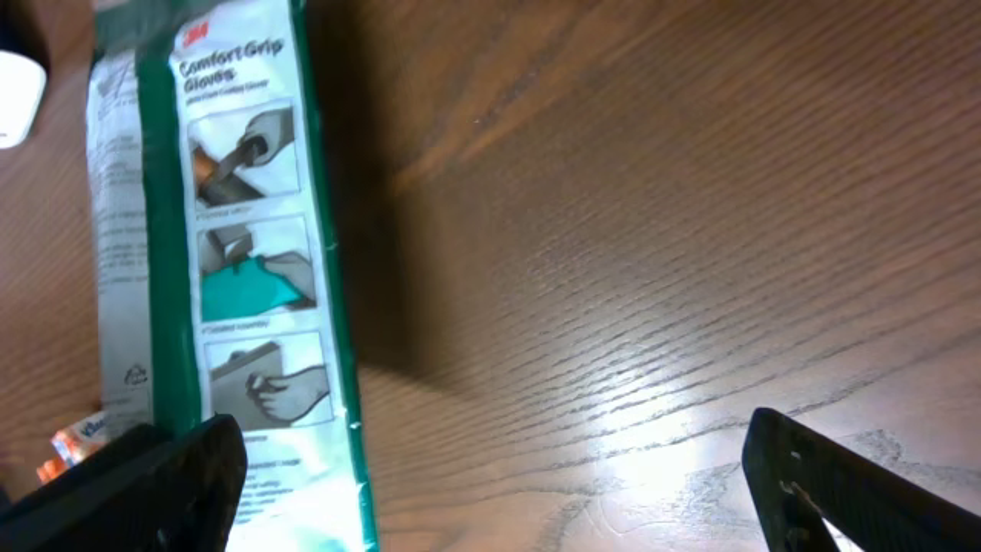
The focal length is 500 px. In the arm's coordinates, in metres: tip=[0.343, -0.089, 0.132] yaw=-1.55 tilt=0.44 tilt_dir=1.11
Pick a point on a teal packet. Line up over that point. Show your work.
Teal packet: at (226, 342)
Where the gripper would land: (610, 283)
Offset right in the image ≈ -0.142 m
Offset up in the image ≈ -0.020 m
Image right, in the arm's axes = (cos(yaw), sin(yaw)) = (cos(-1.55), sin(-1.55)) = (0.021, -1.000)
Image up, in the arm's axes = (-sin(yaw), cos(yaw)) = (1.000, 0.021)
Move = offset right · image right + offset up · image up = -0.142 · (0.021, -1.000) + (-0.020) · (1.000, 0.021) = (-0.023, 0.142) m
Goal = tip + move = (0.343, -0.089) + (-0.023, 0.142) = (0.320, 0.053) m
Length of the move = √((-0.023)² + 0.142²) = 0.144 m
Lined up to begin with (within 0.02 m)? 0.144 ≥ 0.02, so no
